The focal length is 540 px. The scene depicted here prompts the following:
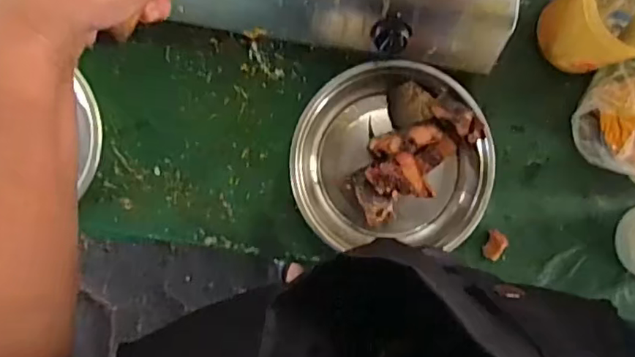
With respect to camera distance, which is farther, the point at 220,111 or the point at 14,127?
the point at 220,111

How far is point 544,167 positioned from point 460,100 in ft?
0.523

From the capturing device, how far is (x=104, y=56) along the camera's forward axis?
69.3 cm

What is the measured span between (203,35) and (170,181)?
18.8cm

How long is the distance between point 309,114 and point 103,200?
27.1 centimetres

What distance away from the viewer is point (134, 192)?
0.702 m

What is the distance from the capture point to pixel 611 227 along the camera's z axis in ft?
2.362

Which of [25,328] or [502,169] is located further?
[502,169]

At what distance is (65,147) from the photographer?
29.6cm

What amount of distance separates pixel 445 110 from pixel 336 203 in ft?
0.600

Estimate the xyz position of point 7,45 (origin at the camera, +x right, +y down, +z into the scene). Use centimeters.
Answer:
(-13.4, -5.9, 25.5)

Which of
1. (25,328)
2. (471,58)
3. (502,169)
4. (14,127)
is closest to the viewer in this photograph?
(14,127)

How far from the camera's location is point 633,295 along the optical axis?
71.0 centimetres

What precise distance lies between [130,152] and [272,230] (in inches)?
7.84

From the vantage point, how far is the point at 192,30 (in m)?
0.691

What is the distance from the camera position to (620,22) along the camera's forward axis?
0.655 m

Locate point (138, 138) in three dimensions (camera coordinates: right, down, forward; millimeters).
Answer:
(-218, -51, 704)

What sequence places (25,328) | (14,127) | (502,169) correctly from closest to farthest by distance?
(14,127), (25,328), (502,169)

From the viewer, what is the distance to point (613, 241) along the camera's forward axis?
720 mm

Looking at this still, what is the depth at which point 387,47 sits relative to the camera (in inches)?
24.90

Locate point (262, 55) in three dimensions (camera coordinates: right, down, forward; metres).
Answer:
(-0.066, -0.156, 0.695)

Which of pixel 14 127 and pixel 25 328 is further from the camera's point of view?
pixel 25 328

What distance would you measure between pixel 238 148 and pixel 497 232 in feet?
1.175
